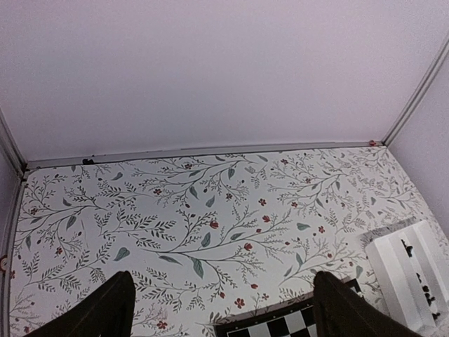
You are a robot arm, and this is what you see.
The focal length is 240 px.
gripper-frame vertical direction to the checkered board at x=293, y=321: down
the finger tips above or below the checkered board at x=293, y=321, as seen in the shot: above
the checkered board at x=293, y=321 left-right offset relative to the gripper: 0.11 metres to the right
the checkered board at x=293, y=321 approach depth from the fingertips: 0.12 metres
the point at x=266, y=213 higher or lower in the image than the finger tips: higher
